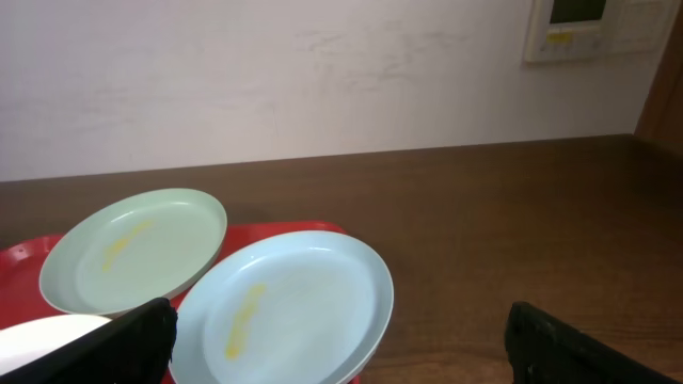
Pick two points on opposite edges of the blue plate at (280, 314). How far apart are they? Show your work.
Actual size ≈ 18.5 cm
Opposite edges: (179, 307), (392, 307)
Size in the image = 392 - 179 = 213 px
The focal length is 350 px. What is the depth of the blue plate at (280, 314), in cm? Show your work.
Distance = focal length · actual size / size in the image = 350 · 18.5 / 213 = 30.4 cm
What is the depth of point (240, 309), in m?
0.313
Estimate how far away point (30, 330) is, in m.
0.292
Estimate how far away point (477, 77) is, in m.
0.586
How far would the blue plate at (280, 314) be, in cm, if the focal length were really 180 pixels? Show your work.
Distance = focal length · actual size / size in the image = 180 · 18.5 / 213 = 15.6 cm
